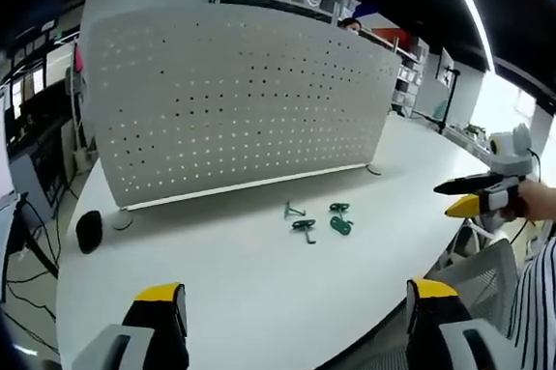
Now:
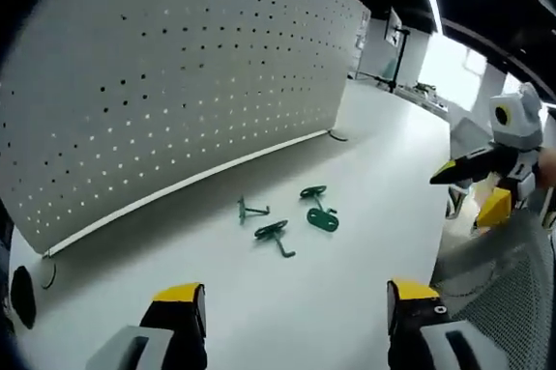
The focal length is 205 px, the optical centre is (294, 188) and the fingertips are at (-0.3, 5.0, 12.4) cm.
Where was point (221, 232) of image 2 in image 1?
[269, 220]
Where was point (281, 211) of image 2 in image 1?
[314, 215]
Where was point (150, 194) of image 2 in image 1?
[217, 186]
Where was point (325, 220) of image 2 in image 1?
[342, 226]
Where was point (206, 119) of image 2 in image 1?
[263, 133]
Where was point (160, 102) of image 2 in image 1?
[231, 116]
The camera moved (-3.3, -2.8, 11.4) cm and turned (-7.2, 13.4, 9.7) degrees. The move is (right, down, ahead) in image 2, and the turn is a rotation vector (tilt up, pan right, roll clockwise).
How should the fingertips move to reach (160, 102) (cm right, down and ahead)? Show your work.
Match in image 1: (231, 116)
Lens distortion: too large to triangulate
Depth: about 19.5 cm
Right of the camera: about -16.5 cm
Down from the camera: about -10.5 cm
Offset = (right, down, depth) - fingertips = (-16.5, -10.5, 19.5) - (-0.3, 5.0, 12.4) = (-16.2, -15.5, 7.1) cm
Would closing now pinch that exact spot? no
